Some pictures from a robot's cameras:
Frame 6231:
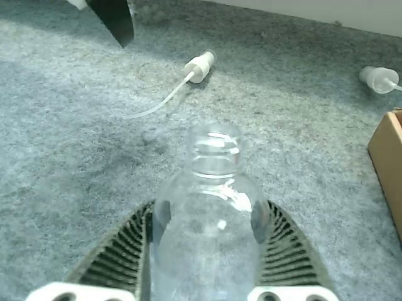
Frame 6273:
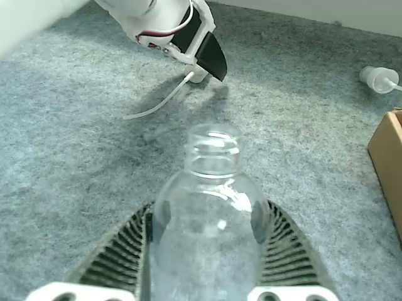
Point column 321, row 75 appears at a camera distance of 0.316 m.
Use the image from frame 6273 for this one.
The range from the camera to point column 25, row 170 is 0.229 m.
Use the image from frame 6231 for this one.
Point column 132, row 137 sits 0.254 m from the camera.
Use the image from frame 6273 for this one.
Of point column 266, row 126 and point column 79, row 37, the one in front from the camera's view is point column 266, row 126.
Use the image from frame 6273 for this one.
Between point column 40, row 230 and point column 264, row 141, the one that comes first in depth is point column 40, row 230.
